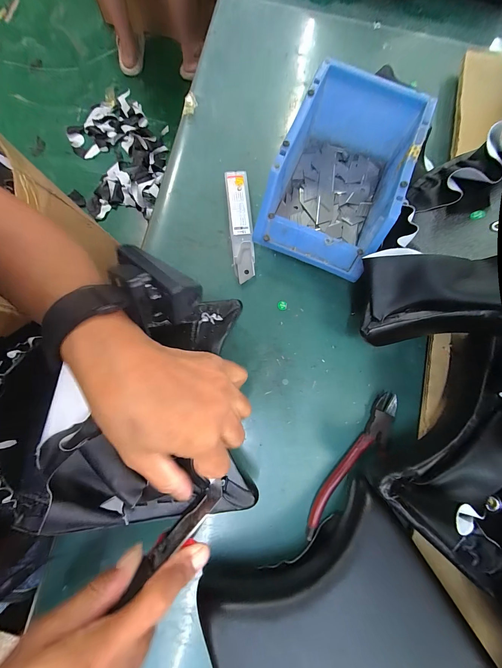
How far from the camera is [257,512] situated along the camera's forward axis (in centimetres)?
25.1

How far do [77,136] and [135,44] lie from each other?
408 millimetres

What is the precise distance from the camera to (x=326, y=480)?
0.257 meters

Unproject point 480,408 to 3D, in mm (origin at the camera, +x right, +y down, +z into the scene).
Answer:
(186, 61, 217)

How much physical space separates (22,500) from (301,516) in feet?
0.750

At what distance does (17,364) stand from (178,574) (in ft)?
0.648

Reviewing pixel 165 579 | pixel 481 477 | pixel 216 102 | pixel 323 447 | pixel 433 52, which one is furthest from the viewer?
pixel 433 52

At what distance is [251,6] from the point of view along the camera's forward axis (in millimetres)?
352

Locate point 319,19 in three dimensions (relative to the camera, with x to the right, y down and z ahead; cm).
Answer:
(8.9, -41.1, 34.8)

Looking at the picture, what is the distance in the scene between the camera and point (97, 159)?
43.15 inches

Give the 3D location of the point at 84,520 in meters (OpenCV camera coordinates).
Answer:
(-0.111, 0.124, 0.178)

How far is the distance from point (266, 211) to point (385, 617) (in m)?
0.339

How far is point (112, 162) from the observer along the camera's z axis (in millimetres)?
1087

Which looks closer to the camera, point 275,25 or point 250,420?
point 250,420

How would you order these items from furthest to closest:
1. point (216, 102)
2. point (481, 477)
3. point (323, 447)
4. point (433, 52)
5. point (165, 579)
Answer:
point (433, 52) → point (216, 102) → point (323, 447) → point (481, 477) → point (165, 579)

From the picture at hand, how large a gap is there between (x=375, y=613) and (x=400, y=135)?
17.18 inches

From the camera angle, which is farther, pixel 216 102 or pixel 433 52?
pixel 433 52

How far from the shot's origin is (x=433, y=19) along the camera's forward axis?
1.226 ft

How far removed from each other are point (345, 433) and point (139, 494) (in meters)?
0.191

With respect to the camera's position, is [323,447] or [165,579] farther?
[323,447]

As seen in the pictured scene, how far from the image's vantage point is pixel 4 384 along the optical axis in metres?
0.214

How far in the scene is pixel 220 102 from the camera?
0.337 meters

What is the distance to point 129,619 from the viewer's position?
0.142 m
